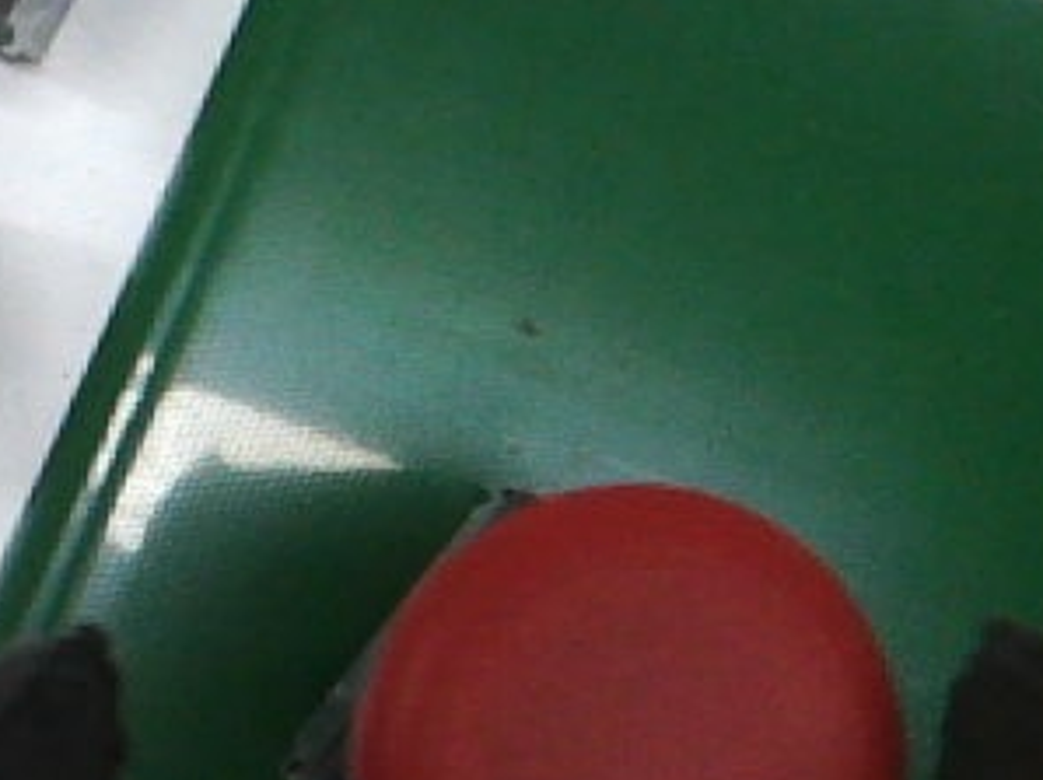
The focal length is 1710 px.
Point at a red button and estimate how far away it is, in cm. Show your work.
Pixel: (631, 746)
Edge pixels: (351, 773), (904, 773)
Size in pixels = 904 - 351 = 553 px
Real size ≈ 3.9 cm
Depth = focal length · real size / size in pixels = 1710 · 3.9 / 553 = 12.1 cm
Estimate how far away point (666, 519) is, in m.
0.12
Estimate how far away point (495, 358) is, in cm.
19.5
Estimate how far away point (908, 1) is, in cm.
20.2
